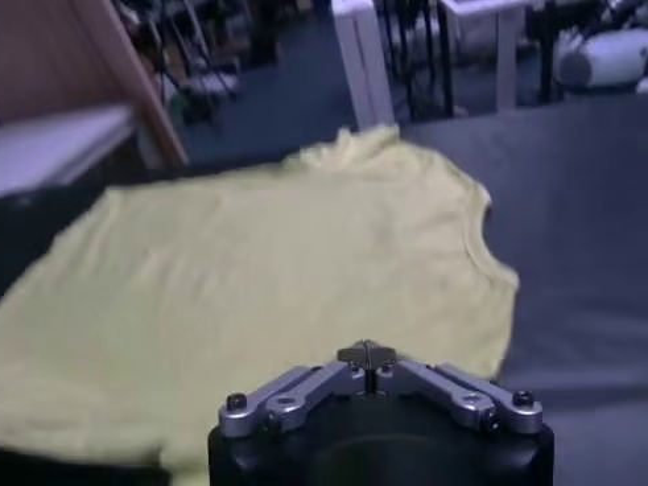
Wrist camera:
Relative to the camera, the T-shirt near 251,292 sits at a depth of 46.8 cm.
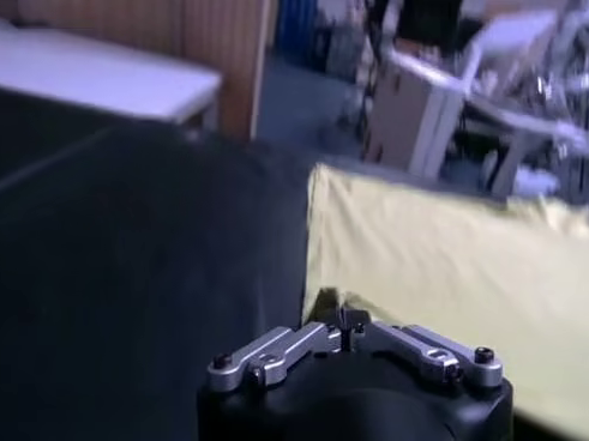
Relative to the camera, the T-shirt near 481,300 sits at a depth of 40.8 cm.
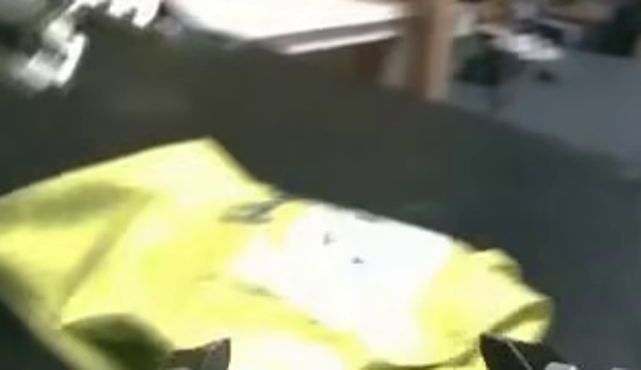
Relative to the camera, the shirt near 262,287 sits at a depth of 32.3 cm.
